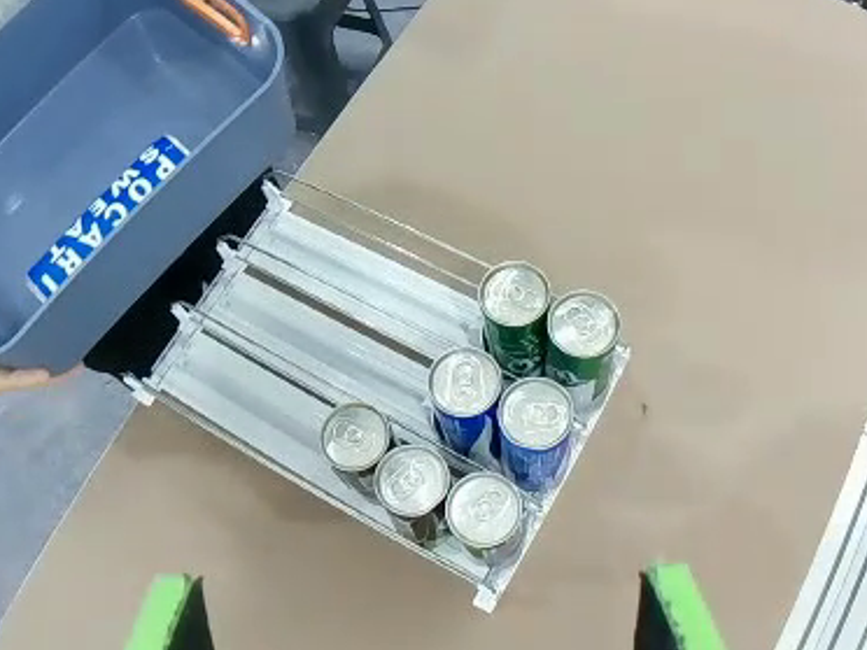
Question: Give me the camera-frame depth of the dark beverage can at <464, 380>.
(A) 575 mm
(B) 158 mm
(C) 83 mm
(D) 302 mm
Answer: (A) 575 mm

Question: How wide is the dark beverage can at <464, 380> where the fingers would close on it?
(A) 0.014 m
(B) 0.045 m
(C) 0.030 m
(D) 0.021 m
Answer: (B) 0.045 m

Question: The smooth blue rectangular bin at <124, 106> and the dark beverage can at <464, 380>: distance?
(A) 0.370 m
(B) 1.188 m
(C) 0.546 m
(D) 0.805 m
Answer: (A) 0.370 m

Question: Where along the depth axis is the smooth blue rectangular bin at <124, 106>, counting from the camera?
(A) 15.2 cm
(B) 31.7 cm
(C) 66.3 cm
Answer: (C) 66.3 cm

